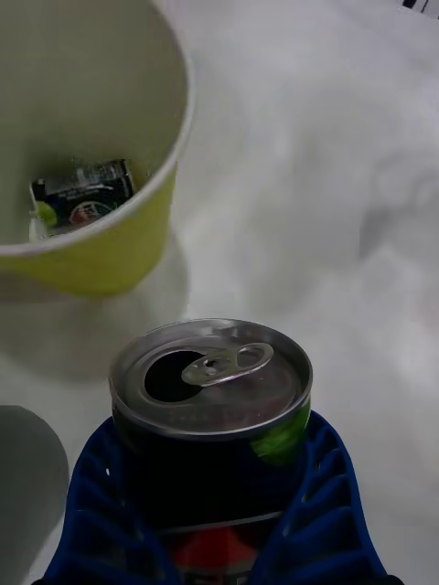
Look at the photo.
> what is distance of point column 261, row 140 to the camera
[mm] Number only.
473
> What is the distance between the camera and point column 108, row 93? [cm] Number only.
31.2
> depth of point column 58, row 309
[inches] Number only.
15.8
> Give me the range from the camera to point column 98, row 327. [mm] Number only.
402
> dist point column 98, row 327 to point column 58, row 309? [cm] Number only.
5.0
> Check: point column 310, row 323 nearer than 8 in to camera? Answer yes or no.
no
